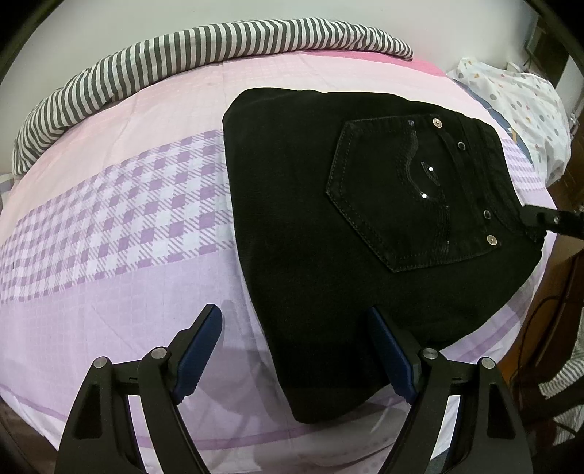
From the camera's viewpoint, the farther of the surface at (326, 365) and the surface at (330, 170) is the surface at (330, 170).
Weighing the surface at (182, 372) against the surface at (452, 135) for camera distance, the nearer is the surface at (182, 372).
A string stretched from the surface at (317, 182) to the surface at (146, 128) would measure 23.9cm.
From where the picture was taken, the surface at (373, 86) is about 26.6cm away.
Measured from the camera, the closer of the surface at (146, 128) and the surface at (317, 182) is the surface at (317, 182).
